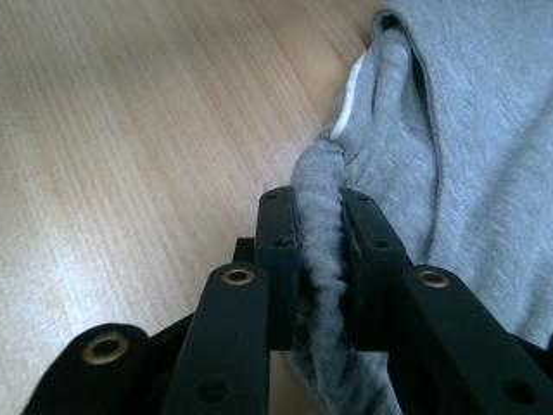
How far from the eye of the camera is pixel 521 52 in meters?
0.15

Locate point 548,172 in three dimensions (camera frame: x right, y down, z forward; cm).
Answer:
(8.8, -1.1, 11.8)

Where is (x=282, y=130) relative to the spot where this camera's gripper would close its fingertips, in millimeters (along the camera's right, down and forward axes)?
(-9, -34, 20)

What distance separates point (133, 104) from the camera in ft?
0.42

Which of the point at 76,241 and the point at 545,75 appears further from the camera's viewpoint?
the point at 545,75

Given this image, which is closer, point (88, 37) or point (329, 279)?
point (329, 279)

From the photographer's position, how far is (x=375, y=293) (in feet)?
0.25

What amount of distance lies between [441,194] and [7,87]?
0.14 metres

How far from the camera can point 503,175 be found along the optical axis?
117mm

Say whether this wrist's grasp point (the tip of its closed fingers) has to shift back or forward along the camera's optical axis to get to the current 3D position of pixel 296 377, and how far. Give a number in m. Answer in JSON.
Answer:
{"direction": "back", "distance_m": 0.024}

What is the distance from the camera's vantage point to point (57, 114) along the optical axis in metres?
0.12

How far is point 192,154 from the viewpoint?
12.4 cm

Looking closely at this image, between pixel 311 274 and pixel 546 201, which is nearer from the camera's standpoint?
pixel 311 274

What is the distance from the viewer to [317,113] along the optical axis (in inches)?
5.40

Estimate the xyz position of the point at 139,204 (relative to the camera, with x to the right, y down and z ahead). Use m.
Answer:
(-0.042, -0.001, 0.115)

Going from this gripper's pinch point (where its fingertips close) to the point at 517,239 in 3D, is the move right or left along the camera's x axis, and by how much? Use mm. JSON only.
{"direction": "right", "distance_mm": 55}

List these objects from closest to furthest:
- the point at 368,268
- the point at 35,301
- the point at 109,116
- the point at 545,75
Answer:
the point at 368,268, the point at 35,301, the point at 109,116, the point at 545,75

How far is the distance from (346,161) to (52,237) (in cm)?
8.7

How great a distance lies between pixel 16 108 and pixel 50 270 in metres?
0.06

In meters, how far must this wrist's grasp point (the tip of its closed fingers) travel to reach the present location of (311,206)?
0.02

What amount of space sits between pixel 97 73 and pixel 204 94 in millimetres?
37

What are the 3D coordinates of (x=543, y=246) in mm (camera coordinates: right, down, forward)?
(78, 11, 108)

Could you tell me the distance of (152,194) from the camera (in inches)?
4.59

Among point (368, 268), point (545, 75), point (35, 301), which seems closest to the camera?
point (368, 268)

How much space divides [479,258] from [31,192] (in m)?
0.13

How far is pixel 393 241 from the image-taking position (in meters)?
0.08

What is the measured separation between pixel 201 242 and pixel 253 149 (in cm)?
3.7
